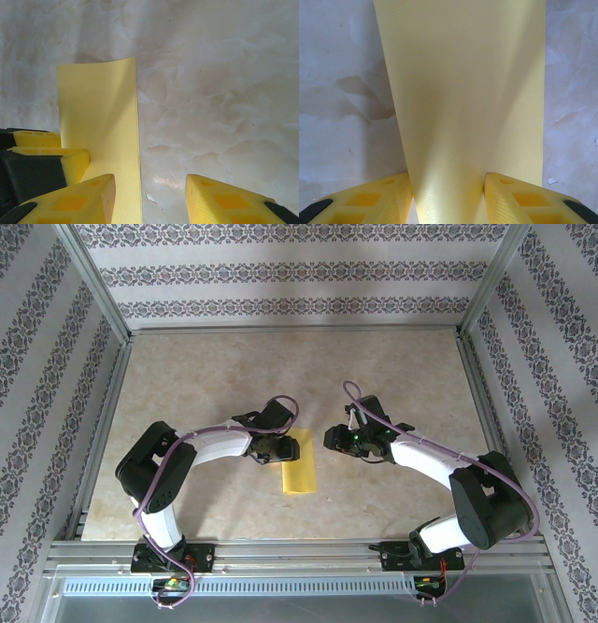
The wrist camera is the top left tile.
Operator: Which sits closer to the camera, the table at [220, 93] or pixel [252, 200], in this frame?
Robot: pixel [252, 200]
Operator: Could you figure out which of pixel [14, 167] and pixel [122, 78] is farther away?
Robot: pixel [122, 78]
Operator: how far away is pixel [263, 17] from the camera in this shot
Answer in cm. Just the number.
Robot: 10.6
Operator: When you look at this photo, can you tell me which of the two, pixel [29, 70] or pixel [165, 170], is positioned farther away from the camera that took it?
Robot: pixel [29, 70]
